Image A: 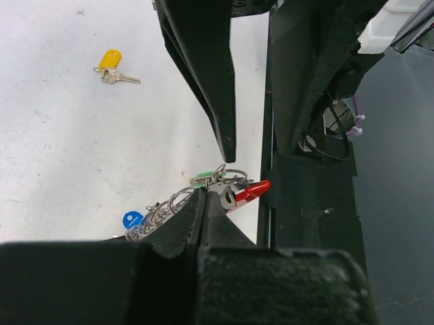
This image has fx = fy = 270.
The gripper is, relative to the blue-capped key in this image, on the right.
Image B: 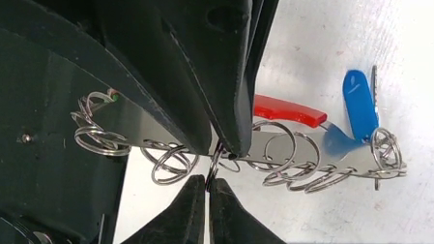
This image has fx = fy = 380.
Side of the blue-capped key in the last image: right.
